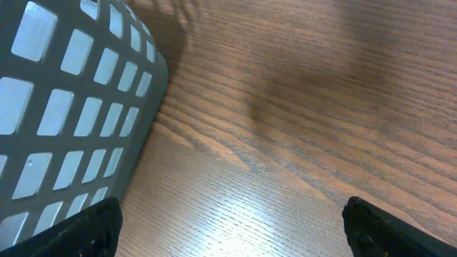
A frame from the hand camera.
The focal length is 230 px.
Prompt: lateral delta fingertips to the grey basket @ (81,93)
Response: 8.0 cm left

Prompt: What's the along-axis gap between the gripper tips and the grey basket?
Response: About 5.1 cm

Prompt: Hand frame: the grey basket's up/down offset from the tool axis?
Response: 3.4 cm up

